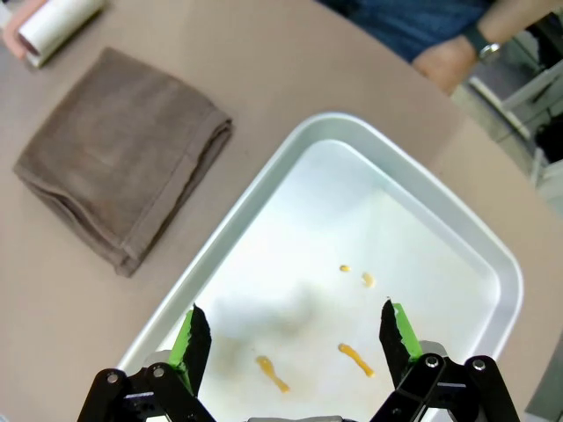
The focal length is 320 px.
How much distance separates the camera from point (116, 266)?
0.242m

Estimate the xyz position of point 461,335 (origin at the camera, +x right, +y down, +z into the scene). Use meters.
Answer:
(0.183, 0.121, 0.276)

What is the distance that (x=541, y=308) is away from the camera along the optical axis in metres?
0.298

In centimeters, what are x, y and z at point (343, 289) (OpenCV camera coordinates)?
(5.3, 6.3, 26.8)

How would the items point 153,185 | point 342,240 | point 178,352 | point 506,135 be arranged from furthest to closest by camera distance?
point 506,135 → point 342,240 → point 153,185 → point 178,352

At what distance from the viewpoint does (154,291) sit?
0.816 feet

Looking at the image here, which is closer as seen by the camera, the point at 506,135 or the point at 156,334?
the point at 156,334

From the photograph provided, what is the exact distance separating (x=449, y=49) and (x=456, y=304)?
35.0 cm

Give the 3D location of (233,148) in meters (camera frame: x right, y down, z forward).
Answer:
(-0.042, -0.060, 0.278)

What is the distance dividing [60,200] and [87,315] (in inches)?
4.07

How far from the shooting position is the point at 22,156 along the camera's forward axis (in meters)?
0.227

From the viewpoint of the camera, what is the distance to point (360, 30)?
12.74 inches

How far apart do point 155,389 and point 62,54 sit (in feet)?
1.201

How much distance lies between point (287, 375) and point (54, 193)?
25.5 cm

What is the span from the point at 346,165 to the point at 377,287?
113 mm

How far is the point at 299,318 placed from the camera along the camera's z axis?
0.848 feet

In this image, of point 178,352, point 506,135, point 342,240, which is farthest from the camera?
point 506,135

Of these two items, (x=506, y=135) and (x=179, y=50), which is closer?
(x=179, y=50)

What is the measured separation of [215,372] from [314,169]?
194 millimetres

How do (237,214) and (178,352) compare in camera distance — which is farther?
(237,214)

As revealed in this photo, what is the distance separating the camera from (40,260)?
23.6 cm

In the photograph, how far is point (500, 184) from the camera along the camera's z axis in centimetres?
31.5

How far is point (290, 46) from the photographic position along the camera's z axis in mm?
306
